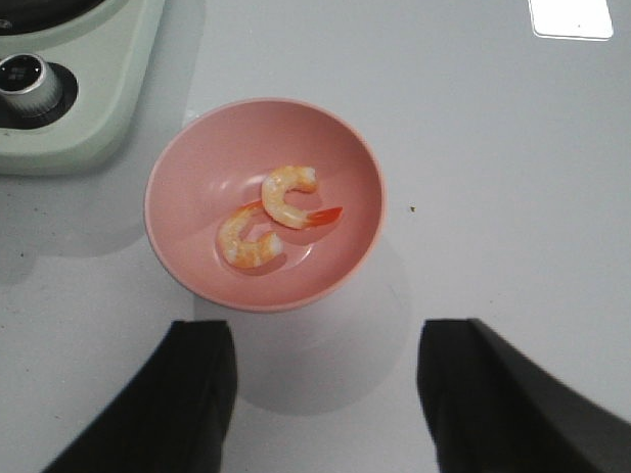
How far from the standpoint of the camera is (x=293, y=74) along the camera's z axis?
0.391 metres

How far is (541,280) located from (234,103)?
8.78 inches

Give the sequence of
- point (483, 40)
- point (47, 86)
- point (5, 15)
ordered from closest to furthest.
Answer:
point (47, 86) < point (5, 15) < point (483, 40)

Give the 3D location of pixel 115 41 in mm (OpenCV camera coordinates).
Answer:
(-130, -127, 326)

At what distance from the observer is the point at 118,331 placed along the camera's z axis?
1.016ft

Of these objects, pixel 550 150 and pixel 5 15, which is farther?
pixel 550 150

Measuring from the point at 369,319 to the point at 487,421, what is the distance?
0.232 metres

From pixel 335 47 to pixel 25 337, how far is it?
30.2 cm

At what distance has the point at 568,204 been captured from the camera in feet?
1.139

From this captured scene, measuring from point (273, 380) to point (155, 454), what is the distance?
230 mm

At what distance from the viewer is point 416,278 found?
0.324 m

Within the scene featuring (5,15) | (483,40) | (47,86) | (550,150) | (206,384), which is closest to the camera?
(206,384)

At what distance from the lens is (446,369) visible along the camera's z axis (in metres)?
0.093

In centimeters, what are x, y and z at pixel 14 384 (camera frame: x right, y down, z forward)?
(-17.5, 8.6, 29.7)

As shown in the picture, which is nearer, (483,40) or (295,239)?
(295,239)

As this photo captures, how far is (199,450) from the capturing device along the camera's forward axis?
0.270 ft

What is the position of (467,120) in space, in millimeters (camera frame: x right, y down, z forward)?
(114, -87, 375)

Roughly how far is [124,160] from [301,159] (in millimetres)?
130

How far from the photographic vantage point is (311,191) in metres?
0.329

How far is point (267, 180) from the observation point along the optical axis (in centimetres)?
32.4

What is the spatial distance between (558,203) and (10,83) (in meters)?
0.352

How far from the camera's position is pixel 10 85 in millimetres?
288

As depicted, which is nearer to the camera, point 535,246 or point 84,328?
point 84,328
